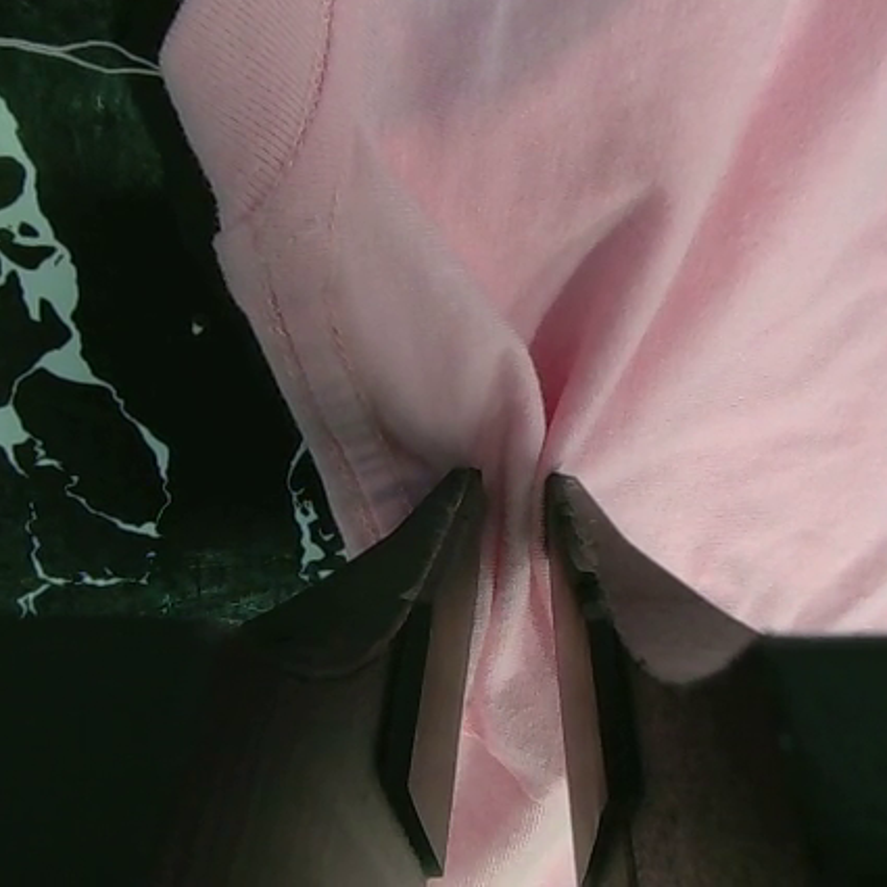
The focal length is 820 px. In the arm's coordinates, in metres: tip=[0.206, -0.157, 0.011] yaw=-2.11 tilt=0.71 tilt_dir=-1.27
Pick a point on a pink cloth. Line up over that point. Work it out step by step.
Pink cloth: at (748, 207)
Going straight down, the gripper lands at: (506, 499)
Error right in the image ~ 0.055 m
Error up in the image ~ 0.049 m
Image right, in the arm's axes = (cos(yaw), sin(yaw)) = (cos(-2.11), sin(-2.11)) = (-0.513, -0.858)
Image up, in the arm's axes = (-sin(yaw), cos(yaw)) = (0.858, -0.513)
Move = error right * image right + error up * image up = 0.055 * (-0.513, -0.858) + 0.049 * (0.858, -0.513) = (0.014, -0.072) m
New position = tip + move = (0.206, -0.157) + (0.014, -0.072) = (0.220, -0.229) m
Length of the move = sqrt(0.014**2 + (-0.072)**2) = 0.073 m
Lined up to begin with (within 0.02 m)? 0.073 >= 0.02, so no
